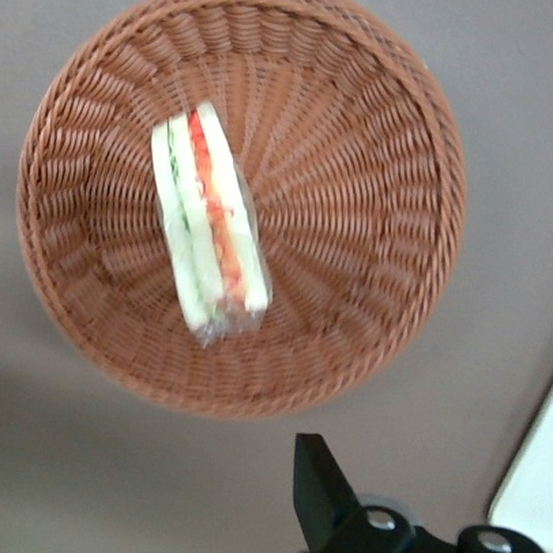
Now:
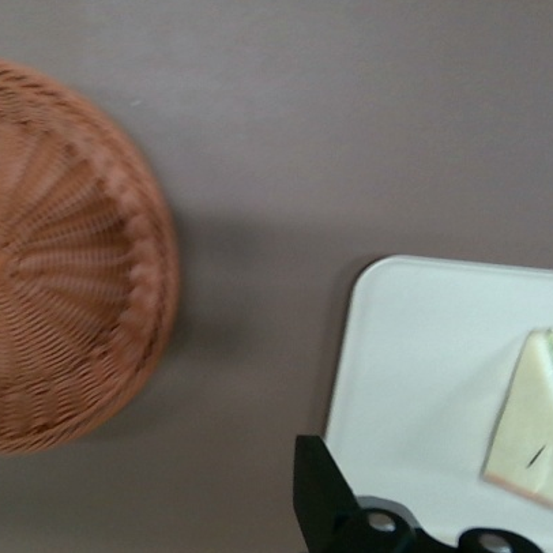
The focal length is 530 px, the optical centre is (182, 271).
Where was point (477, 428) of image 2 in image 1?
out of view
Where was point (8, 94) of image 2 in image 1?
[325, 32]
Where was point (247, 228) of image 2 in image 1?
[507, 219]
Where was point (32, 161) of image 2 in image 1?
[306, 110]
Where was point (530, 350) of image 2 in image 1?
out of view
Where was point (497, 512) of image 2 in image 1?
out of view
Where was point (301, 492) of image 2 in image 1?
on the gripper
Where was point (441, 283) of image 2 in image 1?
out of view
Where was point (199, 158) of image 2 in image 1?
[479, 136]
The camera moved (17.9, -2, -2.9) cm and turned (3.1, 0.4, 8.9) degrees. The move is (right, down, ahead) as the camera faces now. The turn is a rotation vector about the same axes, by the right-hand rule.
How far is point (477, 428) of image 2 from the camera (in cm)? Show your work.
In image 1: out of view, so can't triangulate
Depth ~ 46.1 cm
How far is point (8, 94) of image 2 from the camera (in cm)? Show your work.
In image 1: (325, 32)
Lens distortion: small
With the camera's turn undone = (325, 32) rotated by (-3.1, -0.4, -8.9) degrees = (282, 48)
Shift in x = 282 - 8 = 274 px
Pixels from centre = 282 - 182 = 100 px
Depth = (focal length * move right - pixels from centre * move ahead) / shift = (530 * 17.9 - 100 * (-2.9)) / 274 = (9487 - (-290)) / 274 = 9777 / 274 = 35.7 cm
